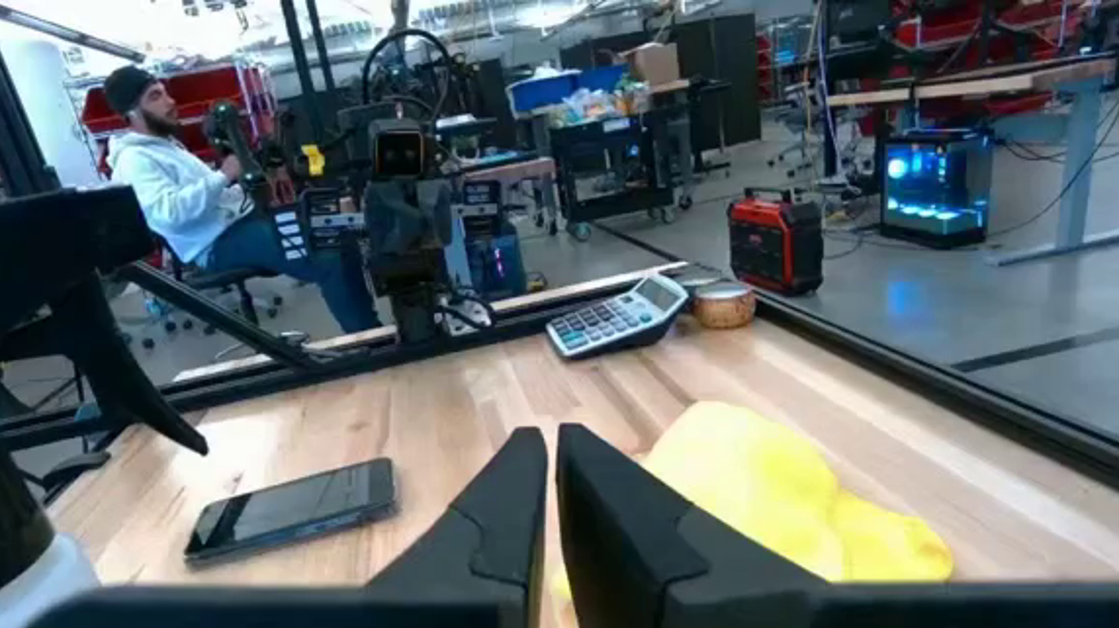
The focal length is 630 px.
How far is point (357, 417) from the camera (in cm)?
63.9
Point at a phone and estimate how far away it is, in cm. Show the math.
Pixel: (315, 505)
Edges: (191, 536), (394, 485)
Span in pixels = sqrt((394 - 191)^2 + (536 - 485)^2) = 209 px
Physical span: about 15.4 cm
Distance = focal length * physical span / span in pixels = 630 * 15.4 / 209 = 46.4 cm
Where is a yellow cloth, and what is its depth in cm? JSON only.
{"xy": [728, 458], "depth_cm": 35.5}
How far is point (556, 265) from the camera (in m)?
3.787
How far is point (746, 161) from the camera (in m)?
5.278
